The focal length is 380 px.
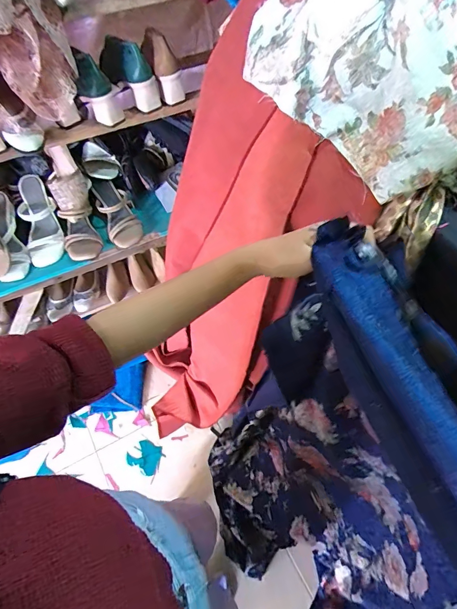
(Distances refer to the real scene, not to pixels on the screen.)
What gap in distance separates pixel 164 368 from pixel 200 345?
0.164 metres

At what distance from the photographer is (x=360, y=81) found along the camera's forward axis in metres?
0.576

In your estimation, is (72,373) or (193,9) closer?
(72,373)

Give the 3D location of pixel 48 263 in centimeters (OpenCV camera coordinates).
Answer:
(-43.0, -9.8, 91.1)

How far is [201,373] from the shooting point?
4.256 ft

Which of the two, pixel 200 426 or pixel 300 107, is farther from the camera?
pixel 200 426

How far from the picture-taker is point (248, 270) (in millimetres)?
383

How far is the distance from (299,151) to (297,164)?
0.023 m

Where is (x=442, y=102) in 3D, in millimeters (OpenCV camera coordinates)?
(308, -291, 548)

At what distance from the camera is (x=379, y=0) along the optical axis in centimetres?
51.1

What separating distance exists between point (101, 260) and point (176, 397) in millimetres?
588

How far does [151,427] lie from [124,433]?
0.092 metres

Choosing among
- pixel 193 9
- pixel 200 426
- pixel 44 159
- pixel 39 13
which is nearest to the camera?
pixel 39 13

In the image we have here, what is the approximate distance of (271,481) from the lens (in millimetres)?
998

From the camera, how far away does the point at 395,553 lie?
1.916ft

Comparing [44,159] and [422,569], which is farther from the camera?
[44,159]

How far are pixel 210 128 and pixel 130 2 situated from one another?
0.829ft

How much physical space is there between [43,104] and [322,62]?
0.522 m

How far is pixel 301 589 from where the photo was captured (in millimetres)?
1022

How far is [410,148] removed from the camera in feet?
1.916

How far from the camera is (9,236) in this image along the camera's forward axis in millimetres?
911

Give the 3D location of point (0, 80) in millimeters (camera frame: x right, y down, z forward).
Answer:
(-402, -394, 671)

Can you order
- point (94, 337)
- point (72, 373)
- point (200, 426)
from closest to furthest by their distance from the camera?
point (72, 373) → point (94, 337) → point (200, 426)
